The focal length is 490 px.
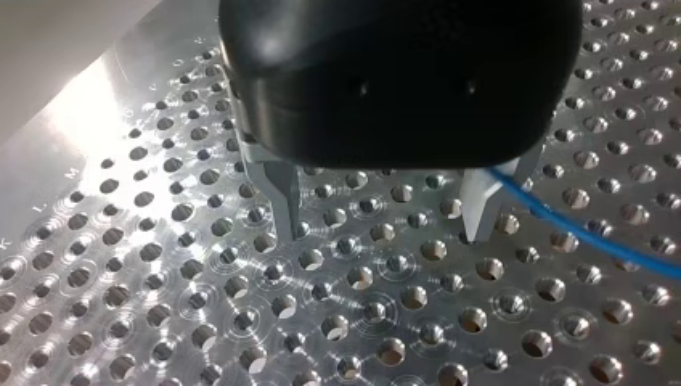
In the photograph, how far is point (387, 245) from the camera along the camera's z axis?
0.180m

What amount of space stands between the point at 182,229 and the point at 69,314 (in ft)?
0.163

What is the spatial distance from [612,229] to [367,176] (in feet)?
0.301

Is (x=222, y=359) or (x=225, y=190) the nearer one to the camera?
(x=222, y=359)

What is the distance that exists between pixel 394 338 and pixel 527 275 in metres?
0.050

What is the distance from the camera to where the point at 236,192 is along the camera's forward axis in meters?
0.204

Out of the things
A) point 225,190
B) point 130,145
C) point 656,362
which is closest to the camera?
point 656,362

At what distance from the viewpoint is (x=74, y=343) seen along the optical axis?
173 millimetres

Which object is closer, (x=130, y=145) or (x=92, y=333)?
(x=92, y=333)

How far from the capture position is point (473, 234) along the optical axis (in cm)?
16.8

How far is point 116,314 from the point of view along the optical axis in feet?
0.583

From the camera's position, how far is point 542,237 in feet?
0.570

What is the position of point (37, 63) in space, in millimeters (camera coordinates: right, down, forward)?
(-176, -83, 279)

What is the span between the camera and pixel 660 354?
0.146m

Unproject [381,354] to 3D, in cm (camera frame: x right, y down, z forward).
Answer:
(1.1, 4.7, 15.7)

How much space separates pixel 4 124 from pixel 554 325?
27.2cm

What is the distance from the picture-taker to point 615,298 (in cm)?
15.8
